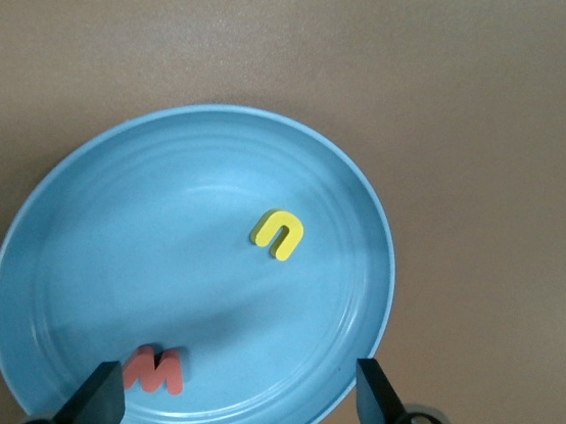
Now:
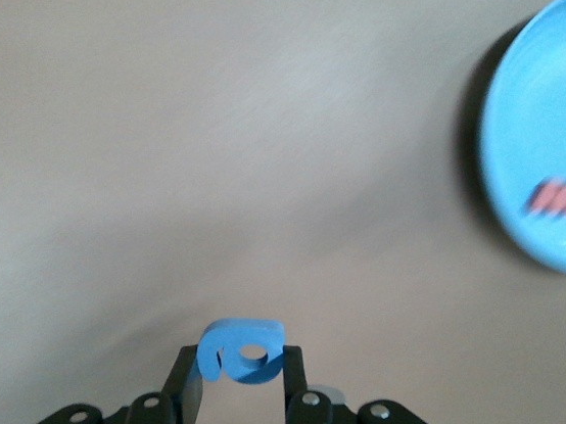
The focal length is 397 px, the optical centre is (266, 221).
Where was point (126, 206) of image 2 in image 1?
out of view
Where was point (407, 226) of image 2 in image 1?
out of view
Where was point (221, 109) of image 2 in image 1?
out of view
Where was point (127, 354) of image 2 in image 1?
out of view
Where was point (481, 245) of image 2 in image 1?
hidden
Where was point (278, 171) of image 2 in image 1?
out of view
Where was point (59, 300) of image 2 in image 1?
out of view
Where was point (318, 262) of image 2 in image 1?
out of view
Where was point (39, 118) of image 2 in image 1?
out of view
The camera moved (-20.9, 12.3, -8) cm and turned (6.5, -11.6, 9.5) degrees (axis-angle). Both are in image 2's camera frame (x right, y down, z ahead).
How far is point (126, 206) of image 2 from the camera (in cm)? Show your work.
Same point in image 1: out of view, so can't triangulate
Depth ~ 25.8 cm
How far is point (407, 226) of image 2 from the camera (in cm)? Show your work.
Same point in image 1: out of view, so can't triangulate
Depth ~ 28.3 cm
